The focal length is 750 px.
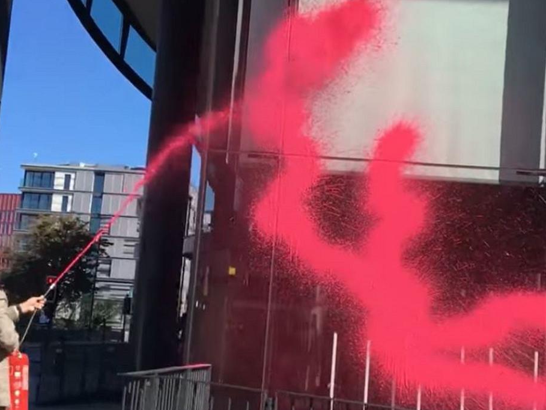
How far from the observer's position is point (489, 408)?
287 inches

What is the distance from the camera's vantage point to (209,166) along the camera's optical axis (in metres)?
7.43

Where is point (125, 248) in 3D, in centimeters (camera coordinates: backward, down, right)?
(-2537, 148, -498)

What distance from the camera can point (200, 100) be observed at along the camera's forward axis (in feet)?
33.5

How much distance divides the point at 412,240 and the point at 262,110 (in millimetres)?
2009

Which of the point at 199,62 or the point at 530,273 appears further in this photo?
the point at 199,62

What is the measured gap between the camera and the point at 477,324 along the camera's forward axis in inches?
293

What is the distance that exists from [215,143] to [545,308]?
3.66 m

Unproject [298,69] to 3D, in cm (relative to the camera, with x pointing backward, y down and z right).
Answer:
(-776, -139, 26)

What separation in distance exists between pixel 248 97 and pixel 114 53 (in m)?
8.94

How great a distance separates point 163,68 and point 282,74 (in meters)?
7.75

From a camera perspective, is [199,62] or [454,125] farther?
[199,62]

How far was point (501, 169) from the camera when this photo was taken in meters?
7.44

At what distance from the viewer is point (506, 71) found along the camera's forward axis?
766 cm

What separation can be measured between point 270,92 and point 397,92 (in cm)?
130

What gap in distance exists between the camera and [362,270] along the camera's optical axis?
7.44 metres

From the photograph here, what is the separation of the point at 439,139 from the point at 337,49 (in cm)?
142

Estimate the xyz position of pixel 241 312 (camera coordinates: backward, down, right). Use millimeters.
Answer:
(-7212, 1043, -308)

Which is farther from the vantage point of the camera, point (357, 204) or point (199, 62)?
point (199, 62)

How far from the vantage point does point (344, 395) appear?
287 inches

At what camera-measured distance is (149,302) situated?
14.5 m
